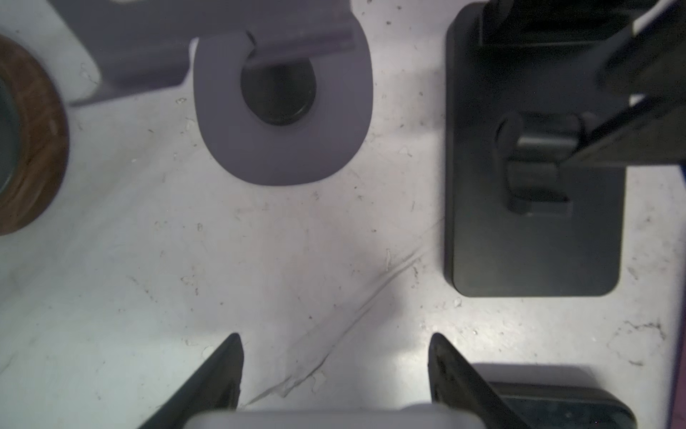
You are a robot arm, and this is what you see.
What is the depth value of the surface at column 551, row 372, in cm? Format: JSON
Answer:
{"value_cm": 11.4}
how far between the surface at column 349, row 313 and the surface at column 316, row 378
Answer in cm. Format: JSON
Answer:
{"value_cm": 3.5}
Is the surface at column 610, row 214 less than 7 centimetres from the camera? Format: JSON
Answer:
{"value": false}
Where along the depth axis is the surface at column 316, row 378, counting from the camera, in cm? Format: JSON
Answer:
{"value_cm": 12.0}
